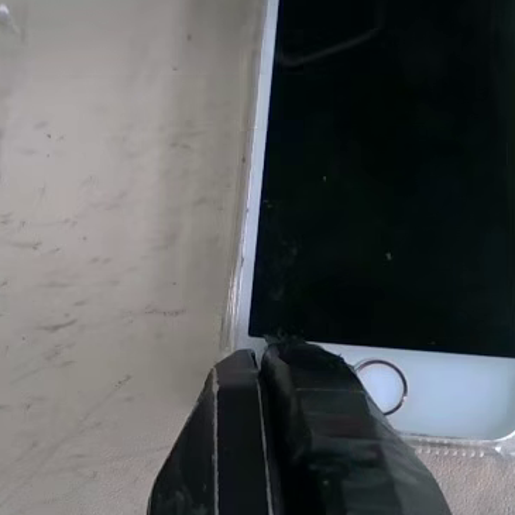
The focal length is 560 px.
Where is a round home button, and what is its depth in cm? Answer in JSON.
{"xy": [384, 380], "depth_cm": 10.0}
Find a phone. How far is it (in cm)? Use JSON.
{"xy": [392, 232], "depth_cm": 10.4}
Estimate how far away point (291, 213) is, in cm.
10.8
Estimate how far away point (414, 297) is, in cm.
10.1
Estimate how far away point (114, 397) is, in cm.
11.2
